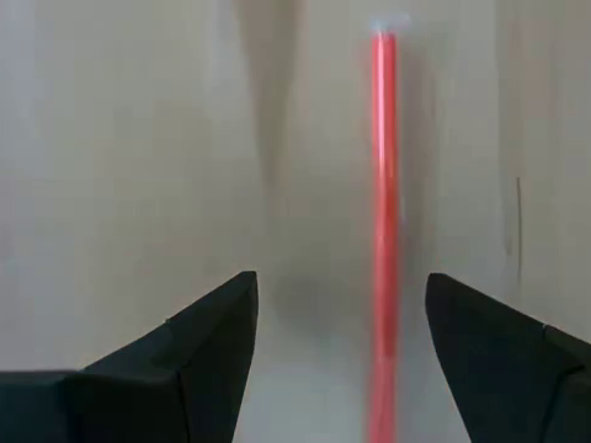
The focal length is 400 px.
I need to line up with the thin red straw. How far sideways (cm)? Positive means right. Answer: 1.1
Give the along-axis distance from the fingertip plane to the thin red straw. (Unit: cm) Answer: 3.7
